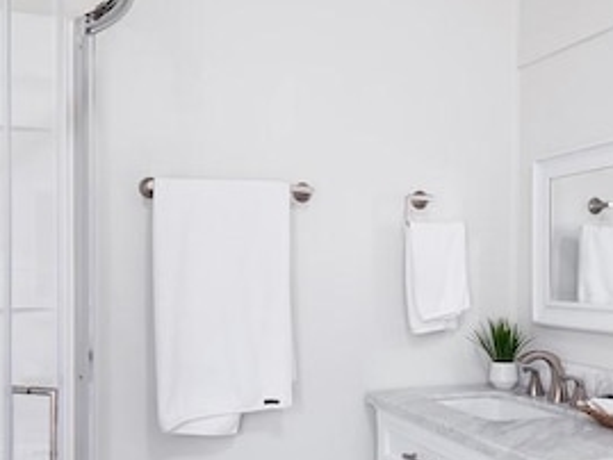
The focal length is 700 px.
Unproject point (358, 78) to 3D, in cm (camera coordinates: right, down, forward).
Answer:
(16, -45, 222)

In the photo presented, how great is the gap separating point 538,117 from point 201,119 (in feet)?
3.46

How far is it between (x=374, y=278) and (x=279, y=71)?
0.68m

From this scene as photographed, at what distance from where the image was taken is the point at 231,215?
1954 mm

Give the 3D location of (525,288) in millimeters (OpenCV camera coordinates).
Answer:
(723, 197, 2271)

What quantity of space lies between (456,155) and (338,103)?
430 mm

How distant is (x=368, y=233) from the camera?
218 centimetres

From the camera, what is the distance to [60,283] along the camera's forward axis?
4.08 ft

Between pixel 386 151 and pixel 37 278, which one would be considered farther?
pixel 386 151

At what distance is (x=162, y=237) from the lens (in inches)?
74.6

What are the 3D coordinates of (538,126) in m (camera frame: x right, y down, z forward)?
(0.74, -0.32, 2.26)

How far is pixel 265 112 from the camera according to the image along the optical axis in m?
2.11

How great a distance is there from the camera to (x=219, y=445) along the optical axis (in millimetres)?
1971

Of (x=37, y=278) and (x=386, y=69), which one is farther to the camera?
(x=386, y=69)

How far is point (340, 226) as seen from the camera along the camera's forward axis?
7.07 ft

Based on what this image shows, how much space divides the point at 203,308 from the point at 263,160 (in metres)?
0.48

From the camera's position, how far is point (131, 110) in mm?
1991

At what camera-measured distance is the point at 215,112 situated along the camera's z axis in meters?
2.07

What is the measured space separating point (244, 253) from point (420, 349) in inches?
26.2

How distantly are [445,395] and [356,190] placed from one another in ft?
2.24

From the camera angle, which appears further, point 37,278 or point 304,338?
point 304,338
